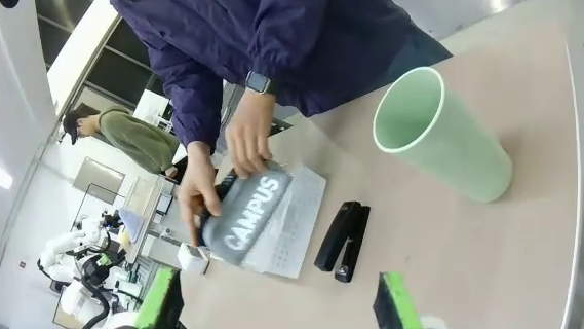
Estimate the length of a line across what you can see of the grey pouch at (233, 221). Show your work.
Real span ≈ 15.4 cm
Edges: (215, 253), (261, 173)
Apparent span = √((261 − 215)² + (253 − 173)²) = 92 px
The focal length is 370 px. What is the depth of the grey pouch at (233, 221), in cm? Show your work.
Depth = focal length × real span / apparent span = 370 × 15.4 / 92 = 61.9 cm
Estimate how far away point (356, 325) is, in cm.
45.8
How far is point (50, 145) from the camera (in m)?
5.91
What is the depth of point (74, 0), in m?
5.52
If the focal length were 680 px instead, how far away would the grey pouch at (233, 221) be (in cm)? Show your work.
Depth = focal length × real span / apparent span = 680 × 15.4 / 92 = 113.8 cm
